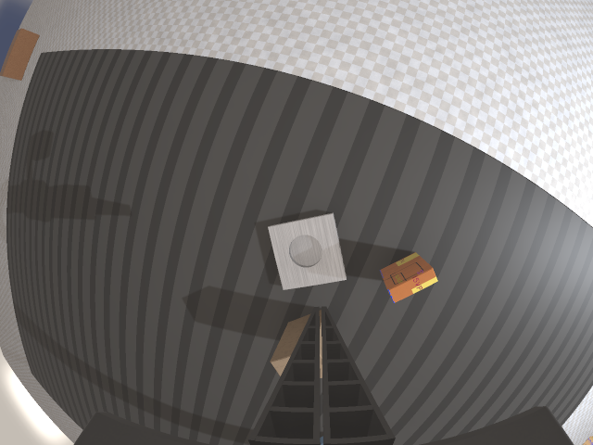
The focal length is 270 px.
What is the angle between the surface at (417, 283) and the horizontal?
1 degree
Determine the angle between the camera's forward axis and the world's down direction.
13 degrees
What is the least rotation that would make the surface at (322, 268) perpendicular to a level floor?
90 degrees
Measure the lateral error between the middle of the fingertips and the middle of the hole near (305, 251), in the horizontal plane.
3.1 centimeters
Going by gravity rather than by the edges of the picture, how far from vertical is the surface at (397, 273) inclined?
0 degrees
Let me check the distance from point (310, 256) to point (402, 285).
10.8 centimeters
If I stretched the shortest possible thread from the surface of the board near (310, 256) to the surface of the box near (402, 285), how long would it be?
3.8 centimeters
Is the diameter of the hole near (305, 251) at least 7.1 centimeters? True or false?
false
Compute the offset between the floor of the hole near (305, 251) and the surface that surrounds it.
0.7 centimeters
